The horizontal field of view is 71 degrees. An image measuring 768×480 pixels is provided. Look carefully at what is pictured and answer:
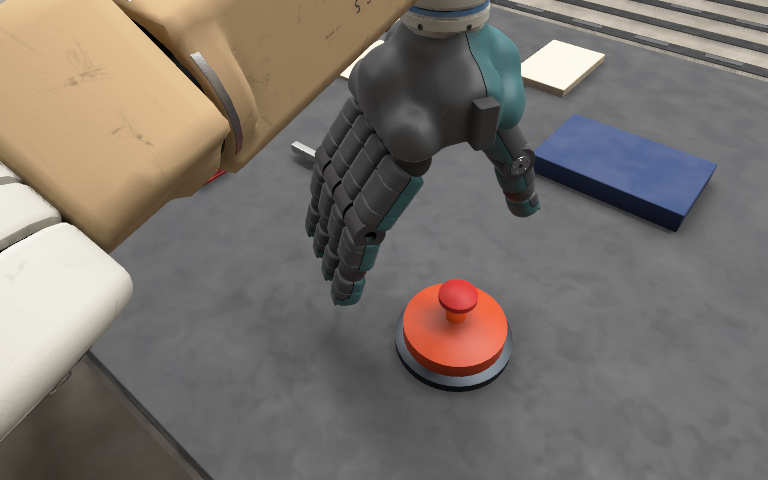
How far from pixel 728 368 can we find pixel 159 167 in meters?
0.55

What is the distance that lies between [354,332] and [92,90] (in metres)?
0.43

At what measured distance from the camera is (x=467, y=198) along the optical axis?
0.69m

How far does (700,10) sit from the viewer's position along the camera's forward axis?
318.5cm

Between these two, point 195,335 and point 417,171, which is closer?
point 417,171

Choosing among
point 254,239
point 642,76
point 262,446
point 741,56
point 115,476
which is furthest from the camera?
point 741,56

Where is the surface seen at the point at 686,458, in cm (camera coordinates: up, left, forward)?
(-18.3, -25.4, 44.9)

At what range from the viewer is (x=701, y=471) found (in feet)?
1.45

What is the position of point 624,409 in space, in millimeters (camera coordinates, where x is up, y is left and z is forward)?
(-152, -216, 481)

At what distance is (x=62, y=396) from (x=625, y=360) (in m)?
1.49

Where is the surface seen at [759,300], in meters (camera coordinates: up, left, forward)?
(-0.064, -0.398, 0.567)

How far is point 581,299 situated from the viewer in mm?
572

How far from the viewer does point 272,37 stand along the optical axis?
195mm

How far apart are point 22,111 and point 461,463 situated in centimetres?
41.4

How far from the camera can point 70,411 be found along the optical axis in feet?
4.67

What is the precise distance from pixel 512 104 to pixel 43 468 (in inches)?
58.21

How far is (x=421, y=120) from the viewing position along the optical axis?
341 millimetres

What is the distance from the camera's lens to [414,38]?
0.34 meters

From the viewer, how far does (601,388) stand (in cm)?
49.6

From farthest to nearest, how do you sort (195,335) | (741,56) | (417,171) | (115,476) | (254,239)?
(741,56), (115,476), (254,239), (195,335), (417,171)

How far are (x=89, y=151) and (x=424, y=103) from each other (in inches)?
9.47

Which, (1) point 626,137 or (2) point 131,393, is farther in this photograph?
(1) point 626,137
